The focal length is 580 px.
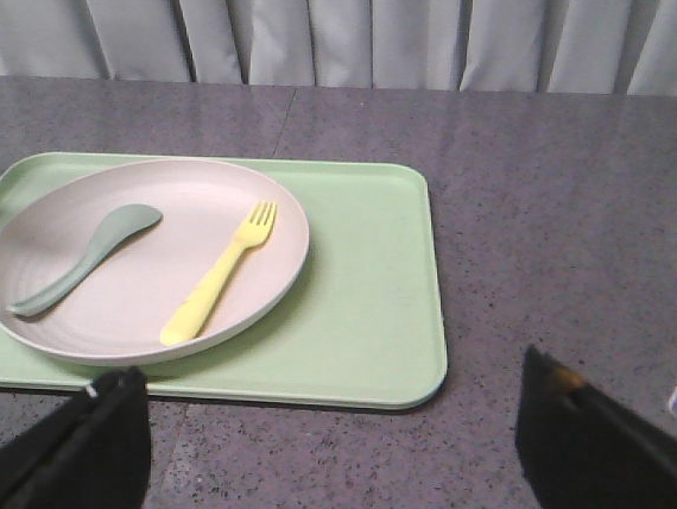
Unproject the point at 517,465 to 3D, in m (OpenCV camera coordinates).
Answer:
(0.094, 0.112, 0.317)

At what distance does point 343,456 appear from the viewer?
318 millimetres

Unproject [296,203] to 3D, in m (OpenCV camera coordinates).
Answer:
(-0.032, -0.039, 0.447)

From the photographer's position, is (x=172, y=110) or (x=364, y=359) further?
(x=172, y=110)

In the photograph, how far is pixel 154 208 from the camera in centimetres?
48.2

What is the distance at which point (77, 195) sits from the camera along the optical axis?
464 millimetres

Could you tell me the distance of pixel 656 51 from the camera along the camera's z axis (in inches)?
25.69

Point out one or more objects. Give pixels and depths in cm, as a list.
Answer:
- green spoon (118, 227): 44.7 cm
- fork (217, 280): 41.3 cm

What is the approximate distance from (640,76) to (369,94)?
0.995 feet

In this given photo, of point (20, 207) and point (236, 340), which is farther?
point (20, 207)

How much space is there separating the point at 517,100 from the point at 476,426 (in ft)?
1.48

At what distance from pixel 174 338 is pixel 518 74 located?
0.51 meters

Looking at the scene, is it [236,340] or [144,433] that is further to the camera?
[236,340]

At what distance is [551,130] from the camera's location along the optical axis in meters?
0.62

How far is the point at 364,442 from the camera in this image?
32.4 cm

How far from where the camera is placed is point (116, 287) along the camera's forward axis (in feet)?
1.36

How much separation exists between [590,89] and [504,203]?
0.899 feet

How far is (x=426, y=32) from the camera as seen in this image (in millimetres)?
661
